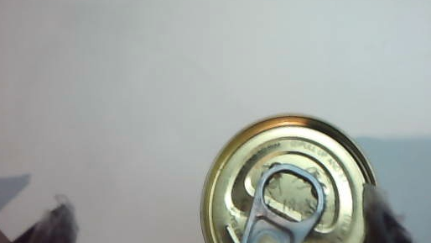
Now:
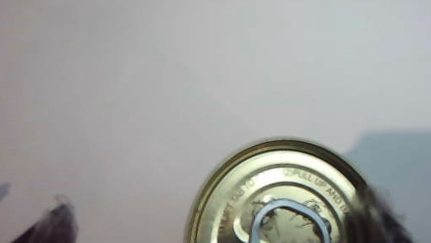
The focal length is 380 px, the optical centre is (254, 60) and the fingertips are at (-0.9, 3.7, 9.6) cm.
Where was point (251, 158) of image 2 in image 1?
[265, 132]
